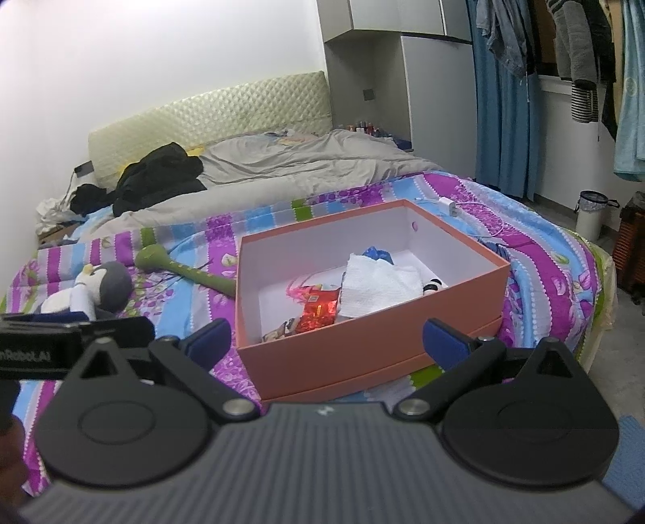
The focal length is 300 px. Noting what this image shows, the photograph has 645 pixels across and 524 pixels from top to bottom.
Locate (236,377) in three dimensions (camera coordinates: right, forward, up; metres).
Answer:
(-0.124, 0.377, -0.175)

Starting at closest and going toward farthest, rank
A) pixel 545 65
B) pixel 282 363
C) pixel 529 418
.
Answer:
pixel 529 418
pixel 282 363
pixel 545 65

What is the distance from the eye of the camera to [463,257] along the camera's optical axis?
428 millimetres

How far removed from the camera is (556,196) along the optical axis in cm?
181.8

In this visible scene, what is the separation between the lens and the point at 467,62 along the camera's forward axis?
1.853 meters

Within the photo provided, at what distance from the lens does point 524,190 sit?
1.961 meters

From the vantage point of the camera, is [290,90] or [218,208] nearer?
[218,208]

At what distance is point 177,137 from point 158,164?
88.2 cm

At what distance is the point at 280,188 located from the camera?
89.9 cm

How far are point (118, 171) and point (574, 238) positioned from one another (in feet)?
8.008

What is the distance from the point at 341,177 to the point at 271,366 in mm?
813

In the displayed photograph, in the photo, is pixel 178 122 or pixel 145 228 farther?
pixel 178 122

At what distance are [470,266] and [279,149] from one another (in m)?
1.076

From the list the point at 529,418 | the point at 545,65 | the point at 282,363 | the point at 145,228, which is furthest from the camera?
the point at 545,65

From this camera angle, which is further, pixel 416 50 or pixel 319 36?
pixel 319 36

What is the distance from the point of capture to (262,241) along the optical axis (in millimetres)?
555

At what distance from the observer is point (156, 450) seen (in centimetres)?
4.1

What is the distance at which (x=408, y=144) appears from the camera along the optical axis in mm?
2023

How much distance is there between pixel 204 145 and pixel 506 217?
75.47 inches

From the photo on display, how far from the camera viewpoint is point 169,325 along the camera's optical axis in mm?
507

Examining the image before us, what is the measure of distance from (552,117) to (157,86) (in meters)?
2.901

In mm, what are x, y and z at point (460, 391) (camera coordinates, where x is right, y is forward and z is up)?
(35, 66, -36)

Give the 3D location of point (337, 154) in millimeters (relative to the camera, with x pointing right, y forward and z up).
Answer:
(49, 1279, 431)
